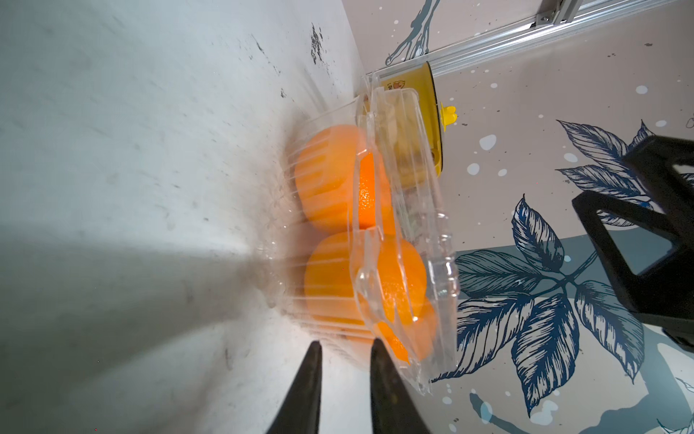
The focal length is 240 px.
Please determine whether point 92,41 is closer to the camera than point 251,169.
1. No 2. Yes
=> 2.
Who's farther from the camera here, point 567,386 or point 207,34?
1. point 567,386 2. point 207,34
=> 1.
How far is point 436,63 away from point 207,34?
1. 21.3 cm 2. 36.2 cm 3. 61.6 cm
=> 3.
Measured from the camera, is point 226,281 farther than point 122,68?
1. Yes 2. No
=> 1.
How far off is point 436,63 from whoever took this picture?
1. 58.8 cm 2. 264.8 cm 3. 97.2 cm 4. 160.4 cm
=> 1.
